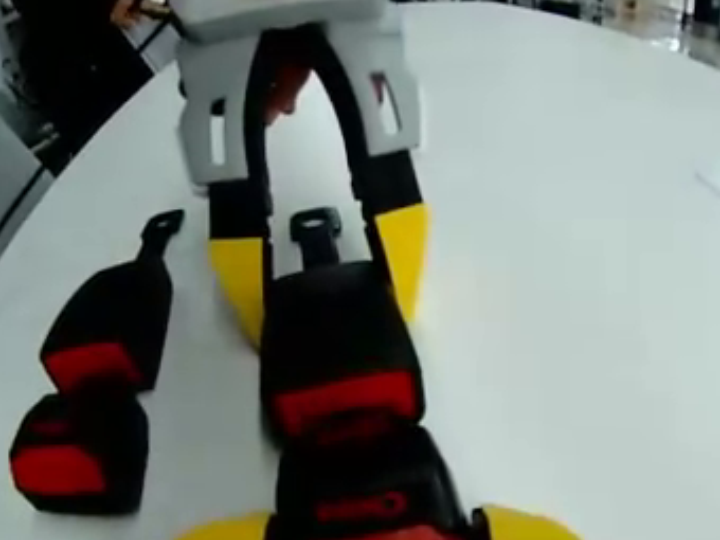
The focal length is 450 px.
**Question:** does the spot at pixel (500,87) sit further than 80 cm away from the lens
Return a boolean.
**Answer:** False

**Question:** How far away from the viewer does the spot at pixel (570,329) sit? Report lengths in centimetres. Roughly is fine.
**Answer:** 17 cm.

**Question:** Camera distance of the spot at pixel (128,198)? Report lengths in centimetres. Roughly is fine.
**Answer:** Somewhere near 33 cm.

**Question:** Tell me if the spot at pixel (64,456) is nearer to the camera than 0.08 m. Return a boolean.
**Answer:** False

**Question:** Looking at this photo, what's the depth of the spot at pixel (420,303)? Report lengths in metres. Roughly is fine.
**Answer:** Roughly 0.19 m from the viewpoint.

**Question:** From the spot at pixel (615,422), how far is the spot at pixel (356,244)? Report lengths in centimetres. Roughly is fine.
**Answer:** Somewhere around 15 cm.

